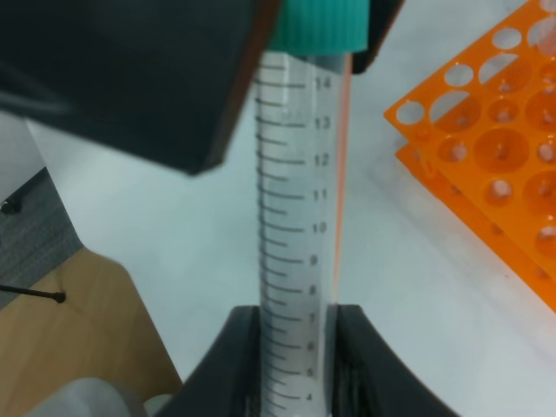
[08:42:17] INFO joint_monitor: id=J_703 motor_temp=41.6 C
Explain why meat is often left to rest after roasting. Resting lets the juices redistribute so that the meat stays moist when it is cut.
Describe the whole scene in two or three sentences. A clear graduated tube with a teal cap is held up close to the camera by a dark gripper, above a white tabletop. To the right is an orange rack with round holes of different sizes. Beyond the table's edge at the lower left, a brown floor and a grey surface are visible.
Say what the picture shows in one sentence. The picture shows a close-up of a capped, clear plastic tube with black graduation marks, held over a white table beside an orange rack with holes.
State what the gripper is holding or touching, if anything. The gripper is holding a clear graduated tube with a teal cap.
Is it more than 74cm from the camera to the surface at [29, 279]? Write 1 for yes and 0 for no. 1
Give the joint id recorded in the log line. J_703
